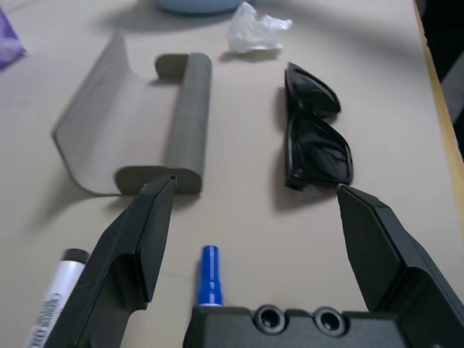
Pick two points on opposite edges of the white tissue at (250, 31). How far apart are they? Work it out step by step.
Physical span ≈ 6.2 cm
Edge pixels: (231, 24), (280, 43)
Apparent span = sqrt((280 - 231)^2 + (43 - 24)^2) = 53 px
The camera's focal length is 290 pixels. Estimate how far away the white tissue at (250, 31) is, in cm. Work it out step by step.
Depth = focal length * physical span / apparent span = 290 * 6.2 / 53 = 33.9 cm
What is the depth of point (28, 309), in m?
0.152
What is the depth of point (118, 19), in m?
0.415
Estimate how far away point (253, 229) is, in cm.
18.3
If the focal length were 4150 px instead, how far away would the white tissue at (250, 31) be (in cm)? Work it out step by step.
Depth = focal length * physical span / apparent span = 4150 * 6.2 / 53 = 485.5 cm
